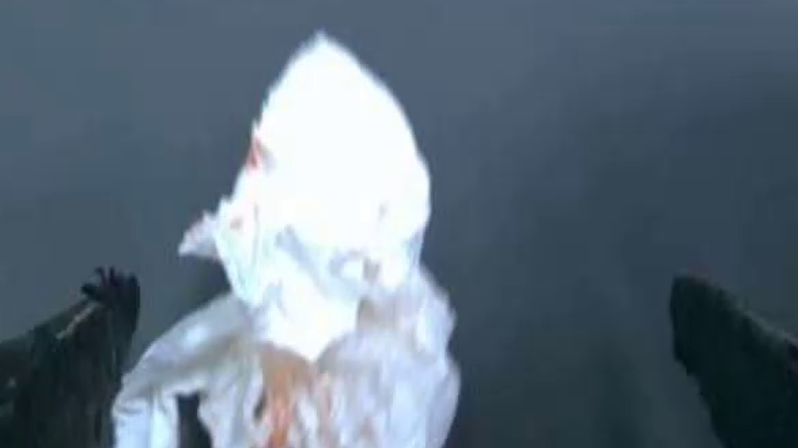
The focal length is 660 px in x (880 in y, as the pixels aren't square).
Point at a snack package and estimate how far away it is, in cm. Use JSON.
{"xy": [321, 374], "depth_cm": 10.8}
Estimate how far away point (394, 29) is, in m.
0.20
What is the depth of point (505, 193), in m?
0.17
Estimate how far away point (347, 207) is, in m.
0.11
